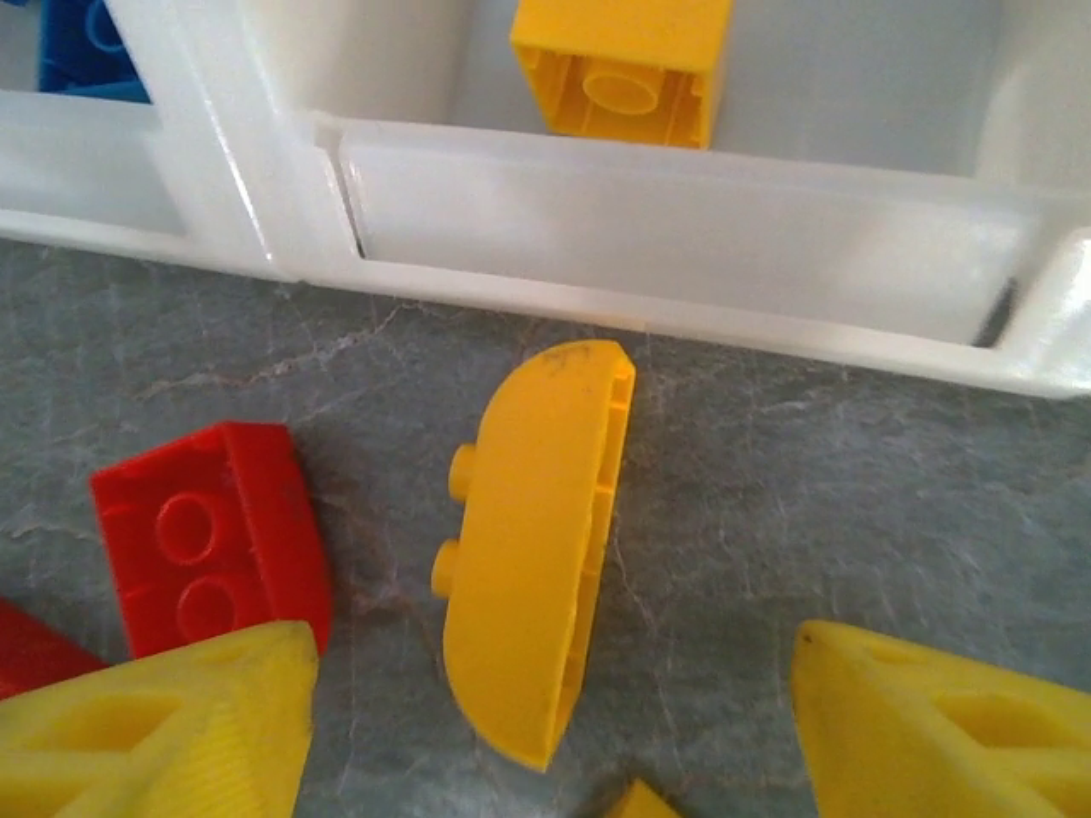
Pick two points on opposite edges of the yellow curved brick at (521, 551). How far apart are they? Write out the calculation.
Physical span ≈ 5.9 cm
Endpoints: (488, 741), (557, 346)
Apparent span = √((557 - 488)² + (741 - 346)²) = 401 px
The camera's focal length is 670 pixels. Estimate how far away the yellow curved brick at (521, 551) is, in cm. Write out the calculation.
Distance from the camera = focal length · physical span / apparent span = 670 · 5.9 / 401 = 9.9 cm
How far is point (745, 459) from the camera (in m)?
0.123
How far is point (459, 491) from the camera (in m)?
0.106
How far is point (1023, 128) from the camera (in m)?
0.100
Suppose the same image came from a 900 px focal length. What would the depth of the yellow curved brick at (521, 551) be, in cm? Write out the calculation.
Distance from the camera = focal length · physical span / apparent span = 900 · 5.9 / 401 = 13.2 cm
